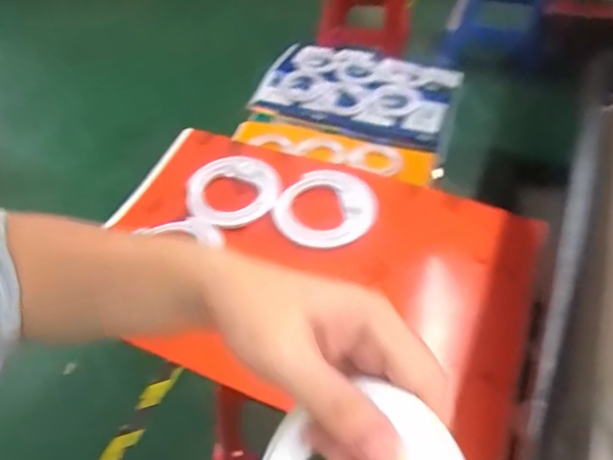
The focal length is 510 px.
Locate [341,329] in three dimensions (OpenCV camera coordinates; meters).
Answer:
(0.016, 0.047, 0.246)

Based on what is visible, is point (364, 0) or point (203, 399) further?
point (364, 0)

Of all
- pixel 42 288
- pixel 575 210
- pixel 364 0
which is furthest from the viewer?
pixel 364 0

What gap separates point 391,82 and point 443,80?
15.7cm

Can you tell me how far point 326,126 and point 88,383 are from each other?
0.931 meters

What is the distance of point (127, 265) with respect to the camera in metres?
0.328

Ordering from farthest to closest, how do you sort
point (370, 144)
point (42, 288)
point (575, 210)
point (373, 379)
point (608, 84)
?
point (370, 144) > point (608, 84) > point (575, 210) > point (42, 288) > point (373, 379)

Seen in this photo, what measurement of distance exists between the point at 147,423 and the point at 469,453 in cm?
82.7

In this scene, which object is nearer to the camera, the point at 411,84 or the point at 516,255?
the point at 516,255

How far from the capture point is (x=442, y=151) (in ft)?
4.782

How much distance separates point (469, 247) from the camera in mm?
671

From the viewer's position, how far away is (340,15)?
2.181m

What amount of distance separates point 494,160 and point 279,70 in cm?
72.5

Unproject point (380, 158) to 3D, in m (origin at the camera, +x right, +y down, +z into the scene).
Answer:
(0.186, -0.181, 1.334)

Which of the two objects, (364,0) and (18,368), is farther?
(364,0)

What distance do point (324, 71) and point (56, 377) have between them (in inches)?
45.56

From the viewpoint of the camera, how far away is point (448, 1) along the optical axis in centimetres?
203.8

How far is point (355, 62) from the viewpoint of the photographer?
163.9cm

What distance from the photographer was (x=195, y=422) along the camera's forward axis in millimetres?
1087

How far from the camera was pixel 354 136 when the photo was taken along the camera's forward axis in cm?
144.9

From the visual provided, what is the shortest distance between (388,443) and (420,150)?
4.210 ft

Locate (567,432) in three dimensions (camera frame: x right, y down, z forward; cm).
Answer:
(16.9, 13.3, 35.1)

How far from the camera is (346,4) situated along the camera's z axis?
83.67 inches
